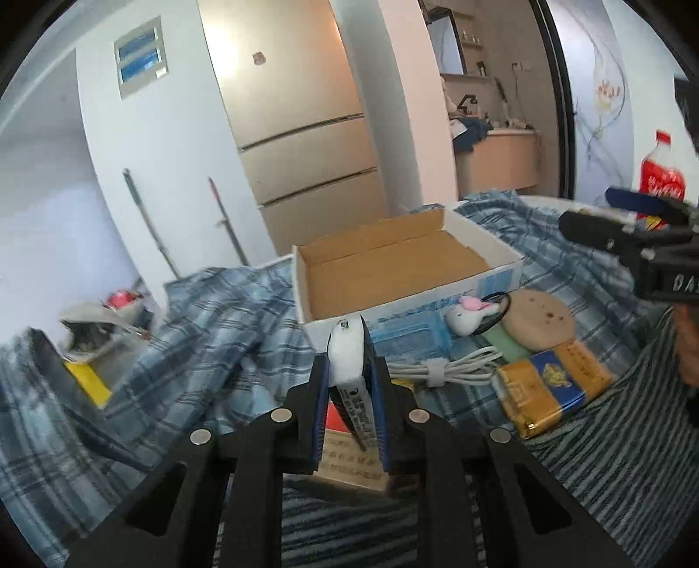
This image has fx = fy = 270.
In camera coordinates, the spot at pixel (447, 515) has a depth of 1.6 in.
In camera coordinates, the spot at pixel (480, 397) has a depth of 6.9 in.
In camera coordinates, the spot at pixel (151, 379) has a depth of 8.0 in.
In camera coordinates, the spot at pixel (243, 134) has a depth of 32.2 in.
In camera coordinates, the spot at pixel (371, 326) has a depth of 9.1 in.
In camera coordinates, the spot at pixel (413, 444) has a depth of 2.7 in.
